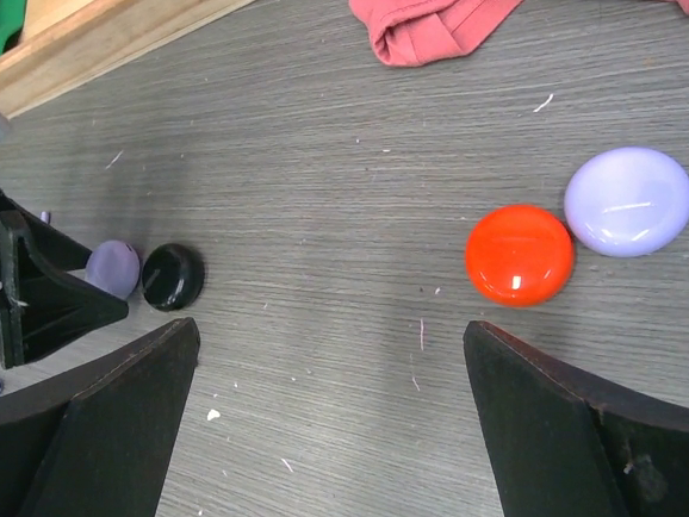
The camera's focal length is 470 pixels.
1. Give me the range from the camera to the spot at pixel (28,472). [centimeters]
6.9
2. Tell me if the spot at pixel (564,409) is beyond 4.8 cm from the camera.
yes
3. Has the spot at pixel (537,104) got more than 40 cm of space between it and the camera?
no
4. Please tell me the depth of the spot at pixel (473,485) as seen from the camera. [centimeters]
22.6
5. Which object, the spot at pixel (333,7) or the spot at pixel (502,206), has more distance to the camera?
spot at pixel (333,7)
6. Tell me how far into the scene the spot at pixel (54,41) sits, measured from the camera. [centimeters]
38.8
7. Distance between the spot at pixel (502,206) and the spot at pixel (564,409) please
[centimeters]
17.5
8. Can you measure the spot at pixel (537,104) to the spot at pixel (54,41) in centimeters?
38.4
